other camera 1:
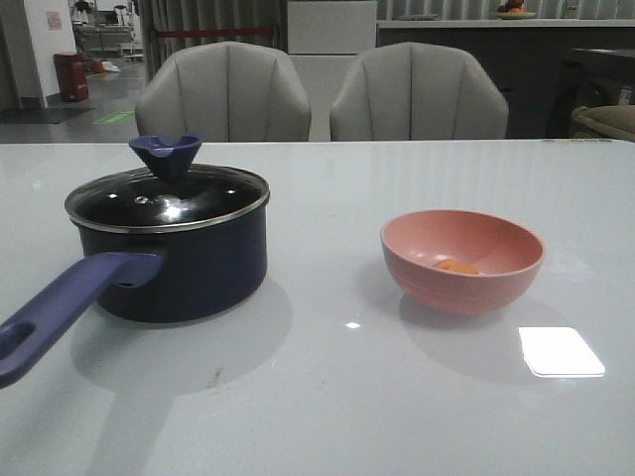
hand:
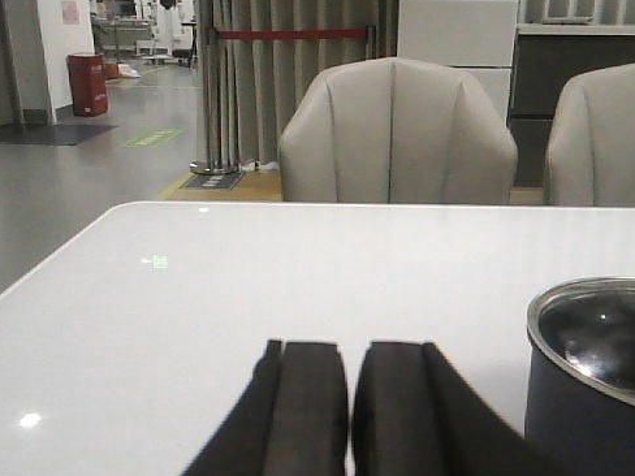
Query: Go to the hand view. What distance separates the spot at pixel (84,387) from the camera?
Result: 485 millimetres.
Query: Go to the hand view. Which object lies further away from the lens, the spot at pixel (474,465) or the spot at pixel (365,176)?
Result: The spot at pixel (365,176).
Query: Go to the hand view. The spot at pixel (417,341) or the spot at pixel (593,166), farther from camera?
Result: The spot at pixel (593,166).
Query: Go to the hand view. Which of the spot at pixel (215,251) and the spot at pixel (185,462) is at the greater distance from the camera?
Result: The spot at pixel (215,251).
